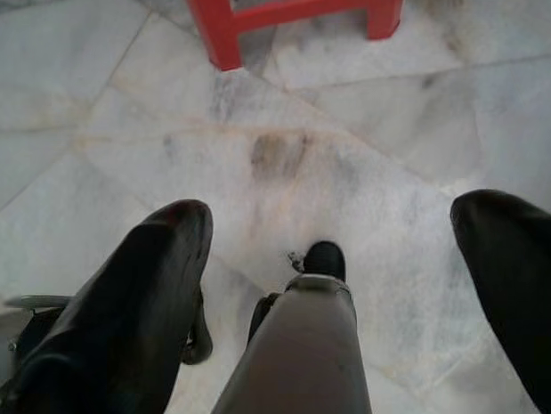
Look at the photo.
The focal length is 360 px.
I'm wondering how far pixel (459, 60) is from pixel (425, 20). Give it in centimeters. 9.1 centimeters
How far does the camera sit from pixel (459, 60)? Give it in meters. 0.618 meters
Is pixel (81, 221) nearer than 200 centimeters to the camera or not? yes
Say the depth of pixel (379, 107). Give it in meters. 0.636 meters
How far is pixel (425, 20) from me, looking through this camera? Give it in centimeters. 62.7 centimeters
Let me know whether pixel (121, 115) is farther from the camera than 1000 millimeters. no
